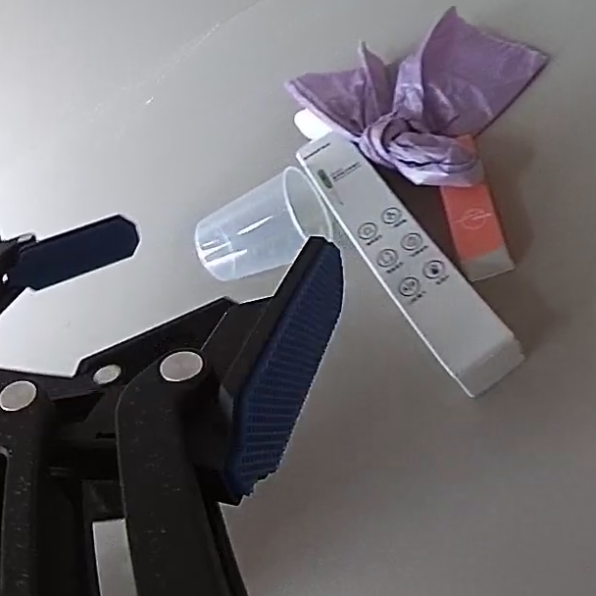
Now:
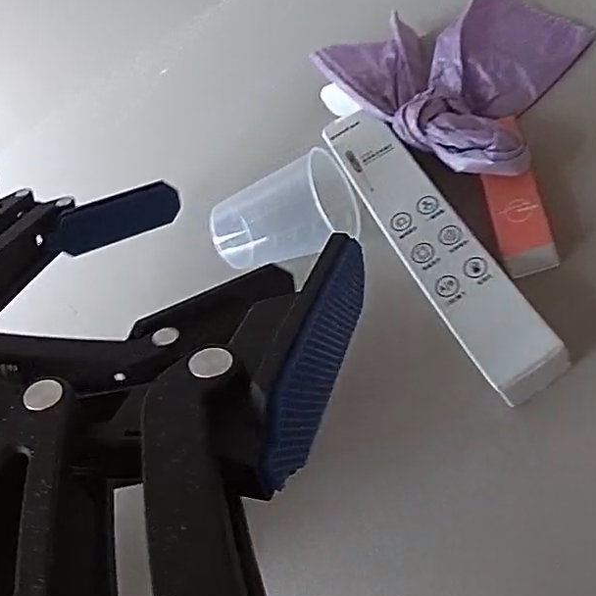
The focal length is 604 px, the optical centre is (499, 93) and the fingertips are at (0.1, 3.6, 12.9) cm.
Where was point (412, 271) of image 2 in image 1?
[378, 274]
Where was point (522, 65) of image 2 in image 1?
[479, 88]
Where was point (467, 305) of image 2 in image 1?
[427, 303]
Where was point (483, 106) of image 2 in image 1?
[443, 126]
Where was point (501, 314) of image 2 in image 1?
[459, 311]
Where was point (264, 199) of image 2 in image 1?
[243, 214]
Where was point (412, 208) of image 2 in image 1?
[377, 218]
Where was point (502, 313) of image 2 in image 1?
[460, 310]
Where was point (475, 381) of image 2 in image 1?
[437, 374]
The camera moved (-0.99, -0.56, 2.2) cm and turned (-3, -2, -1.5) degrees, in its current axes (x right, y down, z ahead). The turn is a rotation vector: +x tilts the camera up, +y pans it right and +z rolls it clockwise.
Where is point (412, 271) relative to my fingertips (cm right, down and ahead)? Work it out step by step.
In image 1: (378, 274)
Lens distortion: too large to triangulate
Depth by eye ≈ 20.5 cm
Right of the camera ≈ -3.0 cm
Down from the camera ≈ 6.3 cm
From the fingertips = (right, down, depth) - fingertips = (-3.0, 6.3, 20.5) - (0.1, 3.6, 12.9) = (-3.1, 2.7, 7.6) cm
Would closing now pinch that exact spot? no
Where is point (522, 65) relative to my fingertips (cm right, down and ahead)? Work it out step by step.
In image 1: (479, 88)
Lens distortion: small
Corrected for the turn = (479, 88) rotated by (3, 2, 1.5) degrees = (501, 56)
Parallax in x = 501 - 522 = -21 px
Pixels from centre = 501 - 499 = 2 px
Depth = (focal length · move right - pixels from centre · move ahead) / parallax = (604 · (-0.99) - 2 · 2.2) / (-21) = (-597.96 - 4.4) / (-21) = -602.36 / (-21) = 28.7 cm
Right of the camera = (x - centre x) · depth / focal length = (522 - 499) · 28.7 / 604 = 1.1 cm
Down from the camera = (y - centre y) · depth / focal length = (65 - 93) · 28.7 / 604 = -1.3 cm
From the fingertips = (right, down, depth) - fingertips = (1.1, -1.3, 28.7) - (0.1, 3.6, 12.9) = (1.0, -4.9, 15.8) cm
Would closing now pinch that exact spot? no
